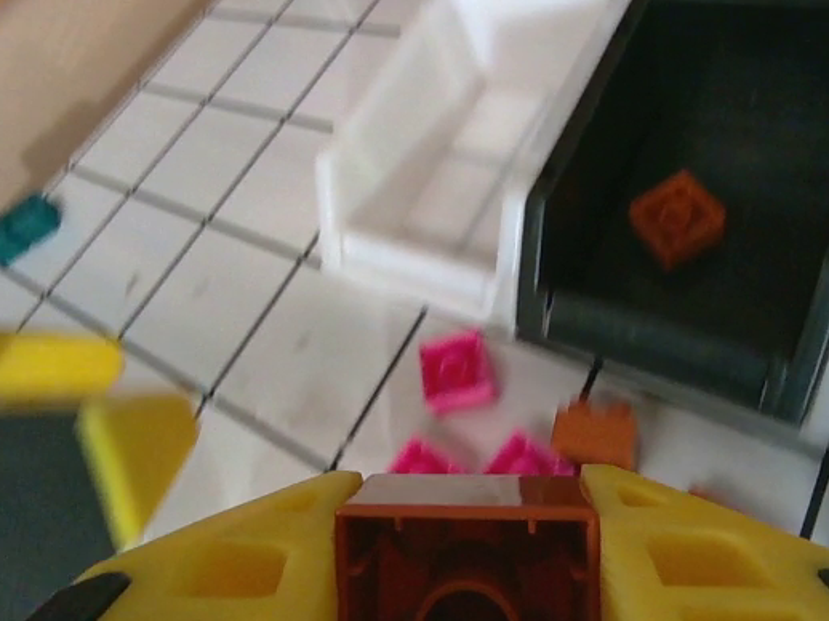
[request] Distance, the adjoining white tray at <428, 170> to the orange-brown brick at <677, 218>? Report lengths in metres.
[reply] 0.158 m.
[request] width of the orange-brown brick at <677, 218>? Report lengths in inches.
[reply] 1.5 in.
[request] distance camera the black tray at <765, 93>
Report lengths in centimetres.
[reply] 32.0 cm.
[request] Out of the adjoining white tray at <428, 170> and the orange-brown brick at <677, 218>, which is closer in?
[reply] The orange-brown brick.
